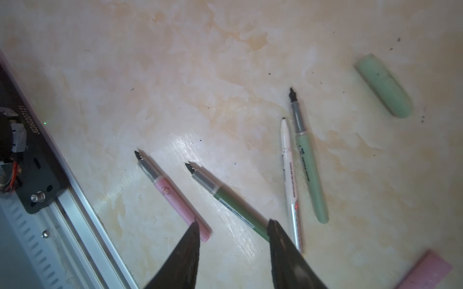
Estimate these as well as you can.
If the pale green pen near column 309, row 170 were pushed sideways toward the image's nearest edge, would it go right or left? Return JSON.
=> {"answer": "right"}
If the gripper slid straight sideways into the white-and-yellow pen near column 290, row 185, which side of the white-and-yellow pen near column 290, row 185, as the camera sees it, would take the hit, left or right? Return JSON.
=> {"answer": "left"}
